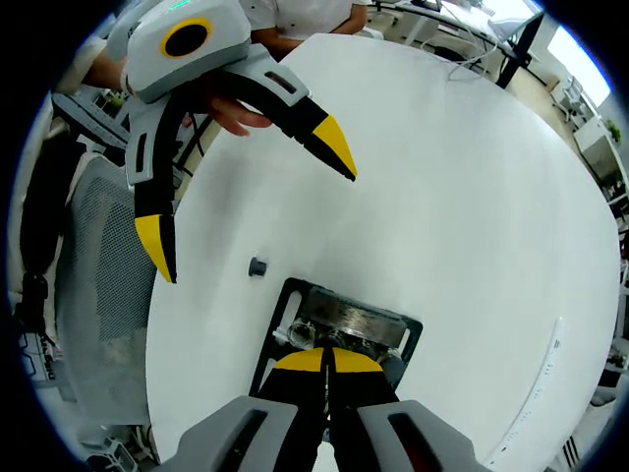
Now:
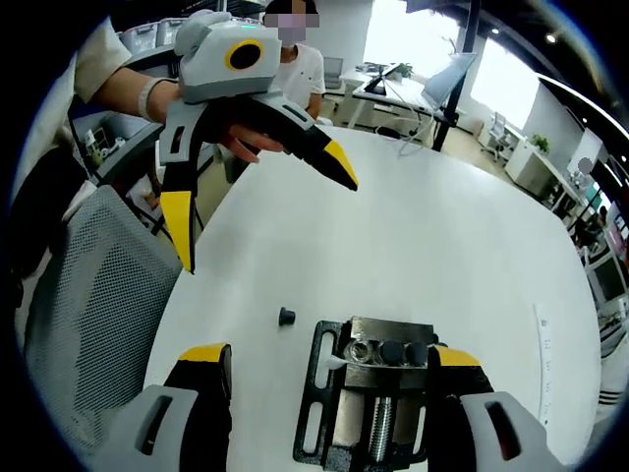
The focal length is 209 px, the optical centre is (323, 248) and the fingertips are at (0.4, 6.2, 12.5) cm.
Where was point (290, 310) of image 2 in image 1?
[262, 261]
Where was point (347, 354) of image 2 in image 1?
[289, 333]
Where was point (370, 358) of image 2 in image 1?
[312, 344]
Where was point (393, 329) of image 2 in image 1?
[355, 318]
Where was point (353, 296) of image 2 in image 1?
[345, 262]
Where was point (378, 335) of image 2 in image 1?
[333, 321]
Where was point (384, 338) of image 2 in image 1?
[339, 326]
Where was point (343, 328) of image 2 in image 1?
[308, 294]
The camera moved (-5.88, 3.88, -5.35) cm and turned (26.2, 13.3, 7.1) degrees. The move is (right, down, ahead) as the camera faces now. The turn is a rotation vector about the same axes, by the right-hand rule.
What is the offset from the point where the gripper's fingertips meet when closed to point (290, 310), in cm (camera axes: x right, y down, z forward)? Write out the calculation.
Same point in image 1: (262, 261)
Lens distortion: small
Without the rotation = (262, 261) rotated by (-26.2, -13.3, -7.1) degrees = (197, 390)
Shift in x = 197 − 290 = -93 px
Pixels from centre = 197 − 323 = -126 px
Depth = (focal length × move right − pixels from centre × move ahead) ÷ shift = (209 × (-5.88) − (-126) × (-5.35)) ÷ (-93) = (-1228.92 − 674.1) ÷ (-93) = -1903.02 ÷ (-93) = 20.5 cm
Right of the camera ≈ -3.4 cm
Down from the camera ≈ 6.2 cm
From the fingertips = (right, down, depth) − fingertips = (-3.4, 6.2, 20.5) − (0.4, 6.2, 12.5) = (-3.8, 0.0, 8.0) cm
Between the fingers? no
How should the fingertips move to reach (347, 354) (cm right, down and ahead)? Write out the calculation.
Same point in image 1: (289, 333)
Lens distortion: small
Without the rotation = (289, 333) rotated by (-26.2, -13.3, -7.1) degrees = (234, 509)
Shift in y = 509 − 354 = 155 px
Pixels from centre = 509 − 248 = 261 px
Depth = (focal length × move down − pixels from centre × move ahead) ÷ shift = (209 × 3.88 − 261 × (-5.35)) ÷ 155 = (810.92 − (-1396.35)) ÷ 155 = 2207.27 ÷ 155 = 14.2 cm
Right of the camera ≈ 1.8 cm
Down from the camera ≈ 7.9 cm
From the fingertips = (right, down, depth) − fingertips = (1.8, 7.9, 14.2) − (0.4, 6.2, 12.5) = (1.4, 1.7, 1.7) cm
Between the fingers? no
